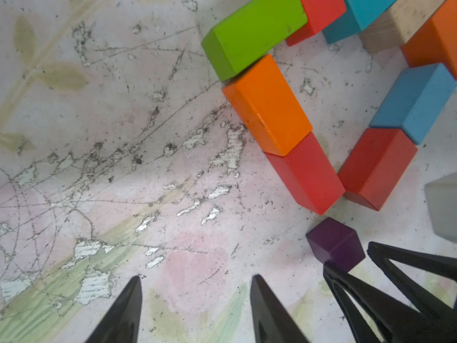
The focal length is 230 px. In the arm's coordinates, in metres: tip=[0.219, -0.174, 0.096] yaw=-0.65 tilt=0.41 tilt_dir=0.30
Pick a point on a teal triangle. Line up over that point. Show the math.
Teal triangle: pixel (368, 1)
Going straight down, the gripper lands at: (170, 216)
Gap right in the picture ≈ 0.134 m
Gap up in the picture ≈ 0.144 m
Picture right, in the arm's axes = (cos(yaw), sin(yaw)) = (cos(-0.65), sin(-0.65)) = (0.796, -0.605)
Picture up, in the arm's axes = (-sin(yaw), cos(yaw)) = (0.605, 0.796)
Move = gap right * picture right + gap up * picture up = 0.134 * (0.796, -0.605) + 0.144 * (0.605, 0.796) = (0.194, 0.034) m
Goal = tip + move = (0.219, -0.174) + (0.194, 0.034) = (0.413, -0.140) m
Distance to move = sqrt(0.194^2 + 0.034^2) = 0.197 m
Lined up before the move (within 0.02 m)? 0.197 >= 0.02, so no
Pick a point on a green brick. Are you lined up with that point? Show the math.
Green brick: pixel (242, 38)
Going straight down, the gripper lands at: (170, 216)
Gap right in the picture ≈ 0.042 m
Gap up in the picture ≈ 0.115 m
Picture right, in the arm's axes = (cos(yaw), sin(yaw)) = (cos(-0.65), sin(-0.65)) = (0.796, -0.605)
Picture up, in the arm's axes = (-sin(yaw), cos(yaw)) = (0.605, 0.796)
Move = gap right * picture right + gap up * picture up = 0.042 * (0.796, -0.605) + 0.115 * (0.605, 0.796) = (0.103, 0.066) m
Goal = tip + move = (0.219, -0.174) + (0.103, 0.066) = (0.322, -0.108) m
Distance to move = sqrt(0.103^2 + 0.066^2) = 0.122 m
Lined up (within 0.02 m)? 0.122 >= 0.02, so no
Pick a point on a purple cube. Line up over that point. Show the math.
Purple cube: pixel (335, 244)
Going straight down, the gripper lands at: (170, 216)
Gap right in the picture ≈ 0.134 m
Gap up in the picture ≈ -0.026 m
Picture right, in the arm's axes = (cos(yaw), sin(yaw)) = (cos(-0.65), sin(-0.65)) = (0.796, -0.605)
Picture up, in the arm's axes = (-sin(yaw), cos(yaw)) = (0.605, 0.796)
Move = gap right * picture right + gap up * picture up = 0.134 * (0.796, -0.605) + (-0.026) * (0.605, 0.796) = (0.091, -0.102) m
Goal = tip + move = (0.219, -0.174) + (0.091, -0.102) = (0.310, -0.276) m
Distance to move = sqrt(0.091^2 + (-0.102)^2) = 0.137 m
Lined up before the move (within 0.02 m)? 0.137 >= 0.02, so no
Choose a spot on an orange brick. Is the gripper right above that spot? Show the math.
Orange brick: pixel (262, 98)
Going straight down, the gripper lands at: (170, 216)
Gap right in the picture ≈ 0.057 m
Gap up in the picture ≈ 0.082 m
Picture right, in the arm's axes = (cos(yaw), sin(yaw)) = (cos(-0.65), sin(-0.65)) = (0.796, -0.605)
Picture up, in the arm's axes = (-sin(yaw), cos(yaw)) = (0.605, 0.796)
Move = gap right * picture right + gap up * picture up = 0.057 * (0.796, -0.605) + 0.082 * (0.605, 0.796) = (0.095, 0.031) m
Goal = tip + move = (0.219, -0.174) + (0.095, 0.031) = (0.314, -0.143) m
Distance to move = sqrt(0.095^2 + 0.031^2) = 0.100 m
Lined up (within 0.02 m)? 0.100 >= 0.02, so no
